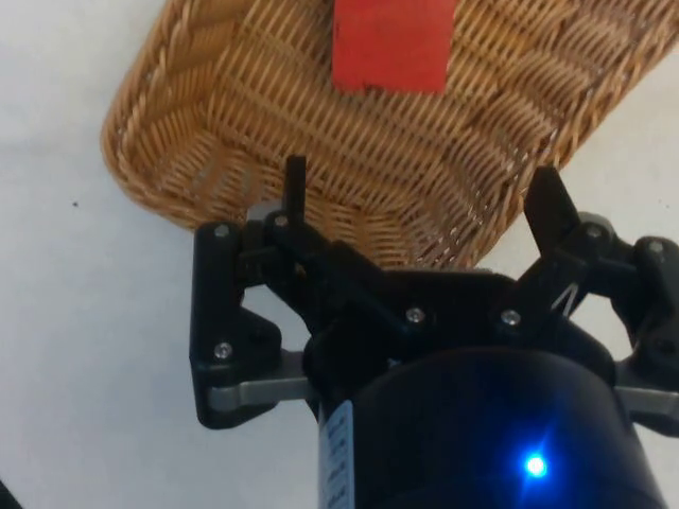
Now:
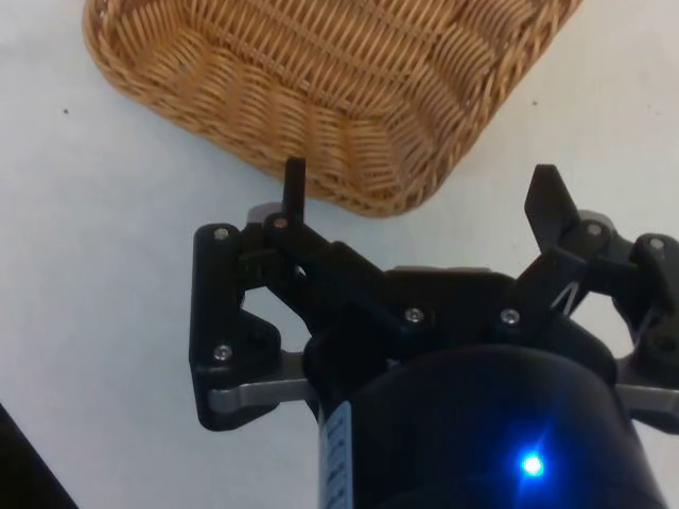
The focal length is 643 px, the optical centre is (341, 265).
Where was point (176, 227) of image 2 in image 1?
[185, 313]
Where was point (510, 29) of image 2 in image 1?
[530, 143]
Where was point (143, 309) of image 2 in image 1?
[149, 391]
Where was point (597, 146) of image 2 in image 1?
hidden
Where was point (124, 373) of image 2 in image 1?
[128, 453]
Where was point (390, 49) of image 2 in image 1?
[405, 151]
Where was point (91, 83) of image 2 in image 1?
[102, 179]
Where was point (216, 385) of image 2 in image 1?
on the gripper
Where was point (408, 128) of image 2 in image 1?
[424, 226]
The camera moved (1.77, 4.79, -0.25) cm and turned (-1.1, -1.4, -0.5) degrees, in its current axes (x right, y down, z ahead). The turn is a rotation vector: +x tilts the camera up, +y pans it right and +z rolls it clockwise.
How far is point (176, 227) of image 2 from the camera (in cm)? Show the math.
In image 1: (185, 313)
Lens distortion: small
Without the rotation = (185, 313) rotated by (1.1, 1.4, 0.5) degrees = (201, 299)
Disparity in y = 299 − 227 = 72 px
Pixels from centre = 299 − 265 = 34 px
Depth = (focal length × move down − pixels from centre × move ahead) / disparity = (643 × 4.79 − 34 × (-0.25)) / 72 = (3079.97 − (-8.5)) / 72 = 3088.47 / 72 = 42.9 cm
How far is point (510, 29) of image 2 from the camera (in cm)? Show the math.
In image 1: (530, 143)
Lens distortion: small
Without the rotation = (530, 143) rotated by (1.1, 1.4, 0.5) degrees = (549, 131)
Disparity in y = 131 − 29 = 102 px
Pixels from centre = 131 − 265 = -134 px
Depth = (focal length × move down − pixels from centre × move ahead) / disparity = (643 × 4.79 − (-134) × (-0.25)) / 102 = (3079.97 − 33.5) / 102 = 3046.47 / 102 = 29.9 cm
